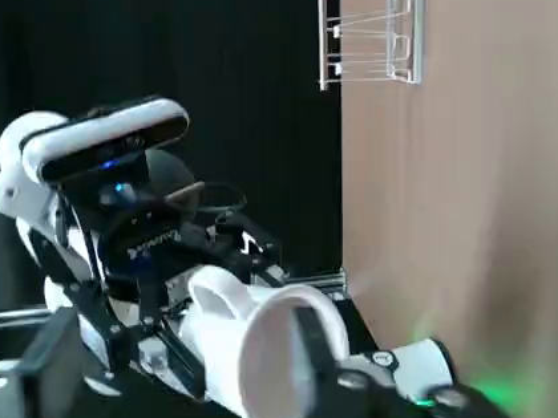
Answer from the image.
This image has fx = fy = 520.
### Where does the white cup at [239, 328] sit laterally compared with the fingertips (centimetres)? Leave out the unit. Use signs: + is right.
1.8

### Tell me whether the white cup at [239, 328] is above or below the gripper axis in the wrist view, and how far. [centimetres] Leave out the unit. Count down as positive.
3.1

